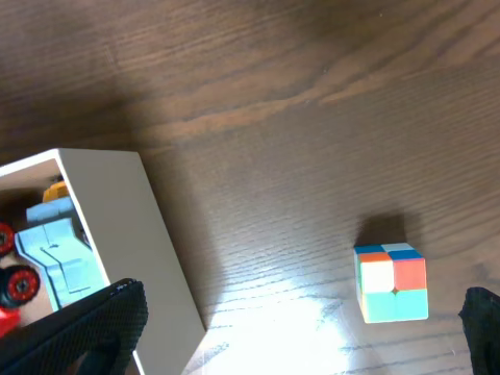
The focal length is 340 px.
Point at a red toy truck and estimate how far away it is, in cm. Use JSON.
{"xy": [4, 286], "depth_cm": 26.7}
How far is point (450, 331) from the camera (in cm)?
31.5
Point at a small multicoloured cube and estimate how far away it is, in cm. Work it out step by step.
Pixel: (391, 271)
Opposite edges: (388, 245), (394, 320)
Size in the image = √((394 - 388)² + (320 - 245)²) = 75 px
True size ≈ 6.1 cm
Distance = focal length · true size / size in the image = 340 · 6.1 / 75 = 27.7 cm
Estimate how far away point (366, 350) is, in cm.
31.9
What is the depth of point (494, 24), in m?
0.30
